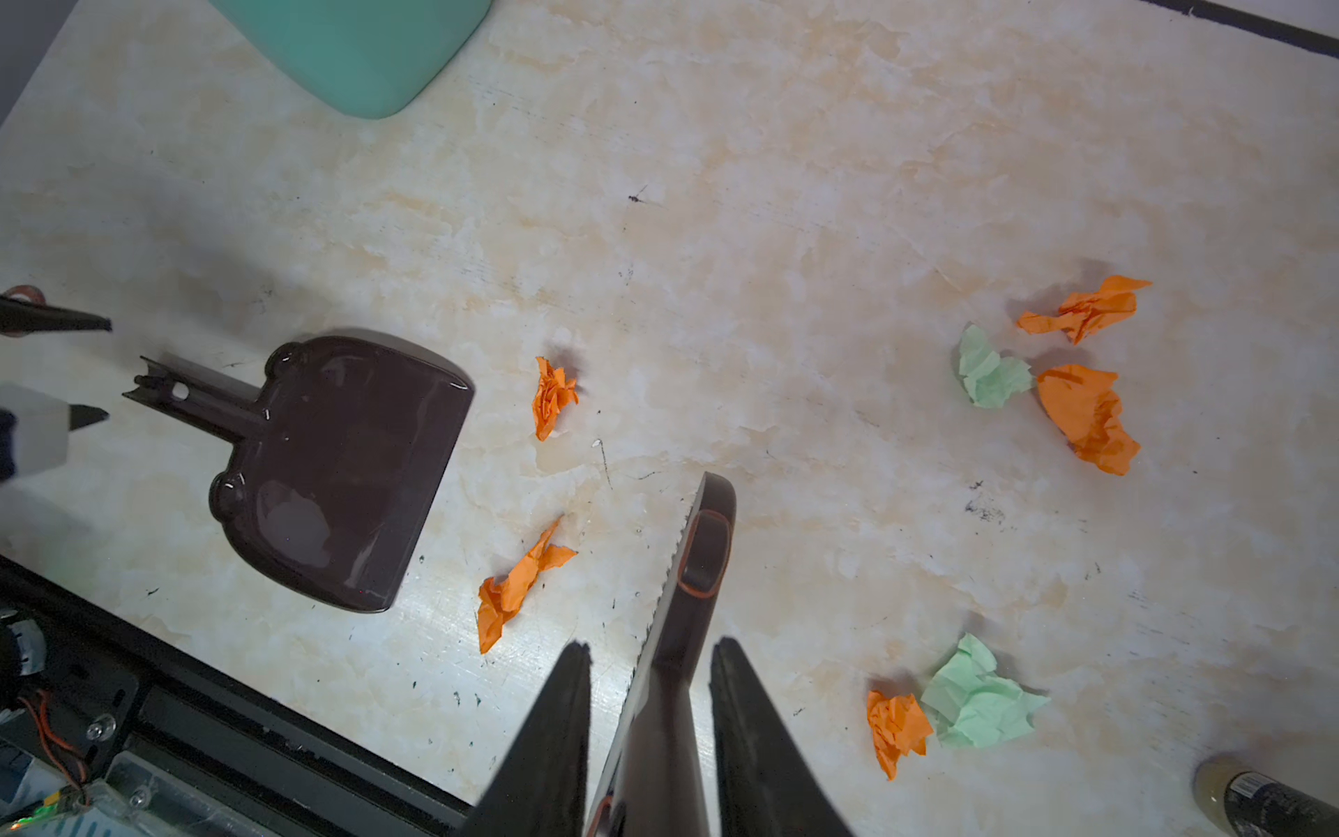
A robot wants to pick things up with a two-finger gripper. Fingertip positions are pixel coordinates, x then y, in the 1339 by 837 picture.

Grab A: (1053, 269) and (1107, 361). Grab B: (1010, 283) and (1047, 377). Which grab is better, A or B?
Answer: A

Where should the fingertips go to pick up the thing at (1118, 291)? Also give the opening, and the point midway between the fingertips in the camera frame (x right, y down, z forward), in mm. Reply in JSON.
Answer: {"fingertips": [[1057, 283], [1095, 354]], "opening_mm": 53, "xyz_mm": [303, -52, 333]}

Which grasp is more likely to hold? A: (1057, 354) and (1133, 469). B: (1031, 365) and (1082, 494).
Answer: A

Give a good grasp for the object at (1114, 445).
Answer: [[1043, 442], [1119, 390]]

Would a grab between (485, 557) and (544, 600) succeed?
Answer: Yes

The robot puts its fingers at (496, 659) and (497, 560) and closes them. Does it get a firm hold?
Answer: Yes

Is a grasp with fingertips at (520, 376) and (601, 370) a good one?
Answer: Yes

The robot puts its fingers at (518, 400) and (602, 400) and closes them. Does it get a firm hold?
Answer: Yes

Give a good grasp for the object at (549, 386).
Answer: [[527, 400], [593, 406]]

